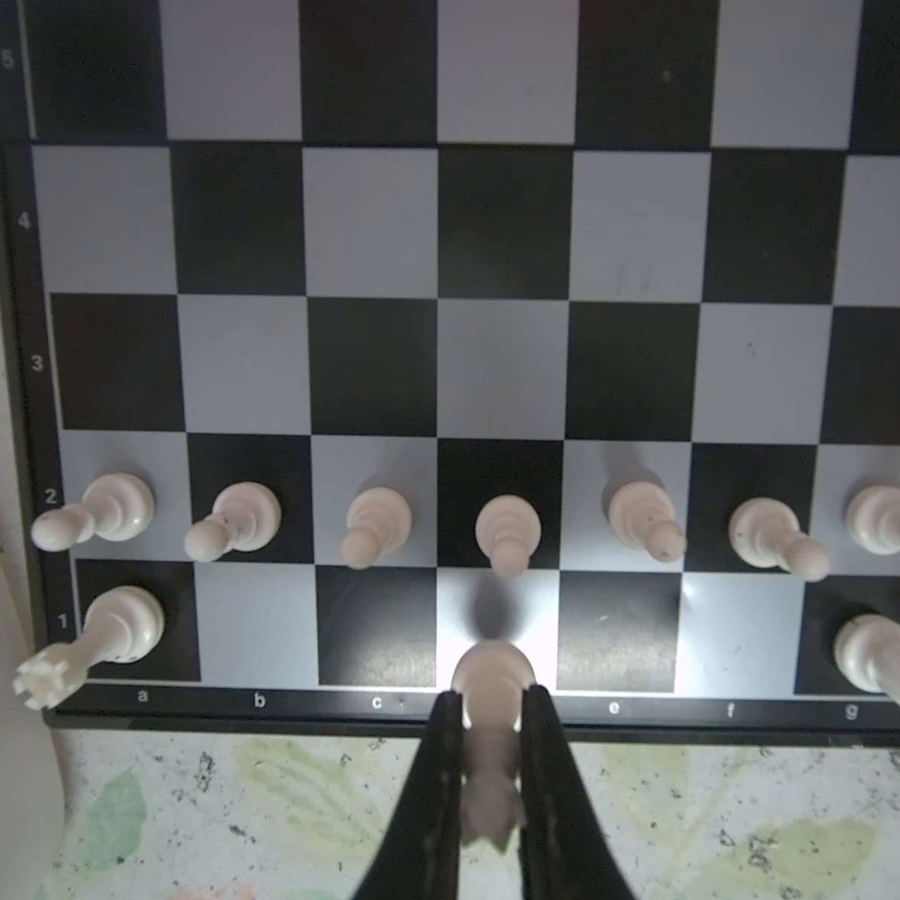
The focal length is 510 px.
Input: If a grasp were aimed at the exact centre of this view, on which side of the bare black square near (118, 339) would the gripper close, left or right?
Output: right
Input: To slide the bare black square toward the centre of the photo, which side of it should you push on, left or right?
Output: left
